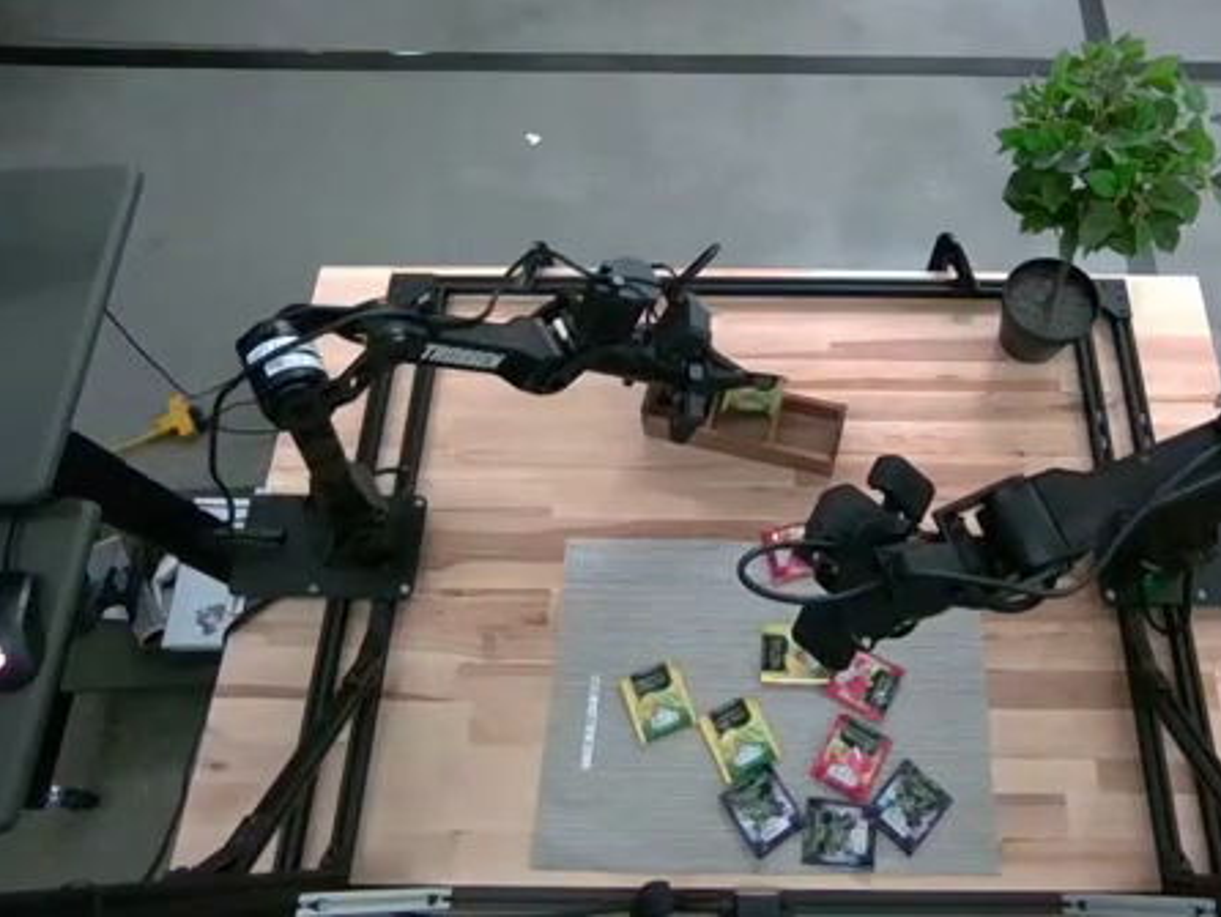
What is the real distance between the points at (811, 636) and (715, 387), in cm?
38.1
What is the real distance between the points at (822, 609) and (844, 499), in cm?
9.1
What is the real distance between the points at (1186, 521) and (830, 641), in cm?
40.7
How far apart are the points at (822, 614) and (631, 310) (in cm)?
36.2
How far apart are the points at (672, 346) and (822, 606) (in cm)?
34.3
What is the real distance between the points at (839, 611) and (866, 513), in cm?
8.3
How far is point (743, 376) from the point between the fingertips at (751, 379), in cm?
1.8
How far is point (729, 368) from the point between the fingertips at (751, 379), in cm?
3.2
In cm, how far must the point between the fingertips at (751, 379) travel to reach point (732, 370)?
3.2
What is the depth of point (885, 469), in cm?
75.8
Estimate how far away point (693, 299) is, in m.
0.928
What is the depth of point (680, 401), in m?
0.924
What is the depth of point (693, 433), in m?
0.932
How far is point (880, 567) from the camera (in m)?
0.603
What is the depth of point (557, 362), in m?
0.866
